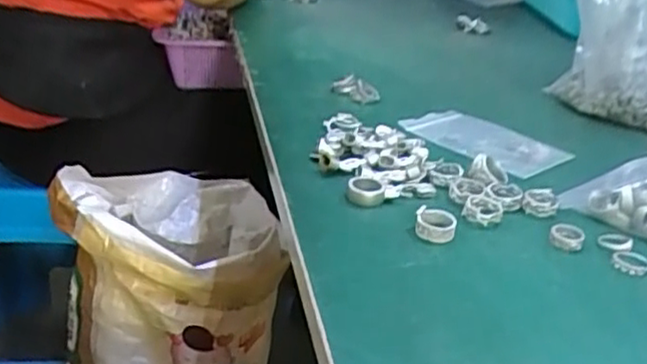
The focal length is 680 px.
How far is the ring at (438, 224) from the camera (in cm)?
42.8
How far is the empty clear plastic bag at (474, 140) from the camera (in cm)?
57.4
